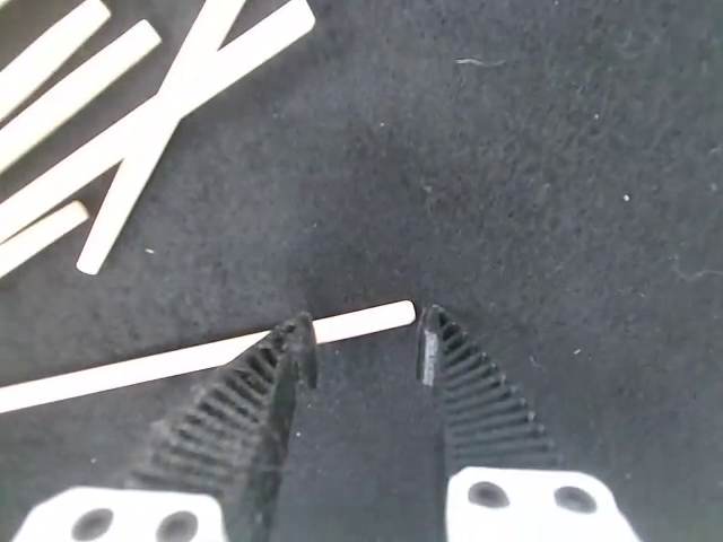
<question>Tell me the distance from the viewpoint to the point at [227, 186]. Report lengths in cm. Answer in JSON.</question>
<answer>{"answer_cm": 13.7}</answer>
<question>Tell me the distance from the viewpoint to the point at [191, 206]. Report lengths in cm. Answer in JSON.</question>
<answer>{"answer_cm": 13.8}</answer>
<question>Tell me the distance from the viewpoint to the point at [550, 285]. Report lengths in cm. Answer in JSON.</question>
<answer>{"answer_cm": 14.8}</answer>
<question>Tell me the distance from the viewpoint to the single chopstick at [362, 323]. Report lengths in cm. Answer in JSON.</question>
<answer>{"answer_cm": 15.0}</answer>
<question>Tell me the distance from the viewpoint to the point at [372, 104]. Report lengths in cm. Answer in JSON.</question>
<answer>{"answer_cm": 13.1}</answer>
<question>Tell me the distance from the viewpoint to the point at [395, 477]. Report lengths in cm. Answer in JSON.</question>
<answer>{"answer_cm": 17.0}</answer>
